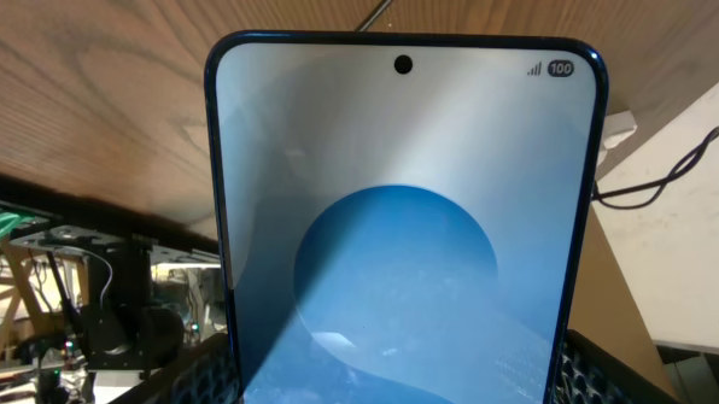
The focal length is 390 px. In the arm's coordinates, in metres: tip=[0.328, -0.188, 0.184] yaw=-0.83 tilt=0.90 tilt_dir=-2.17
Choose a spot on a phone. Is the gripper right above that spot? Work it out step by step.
Phone: at (404, 145)
Spot straight below the gripper: (381, 356)
Error right in the picture ≈ 0.016 m
Error up in the picture ≈ 0.032 m
Picture right, in the arm's axes = (cos(yaw), sin(yaw)) = (cos(-0.83), sin(-0.83)) = (0.675, -0.738)
Picture up, in the arm's axes = (-sin(yaw), cos(yaw)) = (0.738, 0.675)
Move = error right × picture right + error up × picture up = 0.016 × (0.675, -0.738) + 0.032 × (0.738, 0.675) = (0.034, 0.010) m
New position = tip + move = (0.328, -0.188) + (0.034, 0.010) = (0.362, -0.178) m
Length of the move = √(0.034² + 0.010²) = 0.035 m
Lined up (within 0.02 m)? 0.035 ≥ 0.02, so no
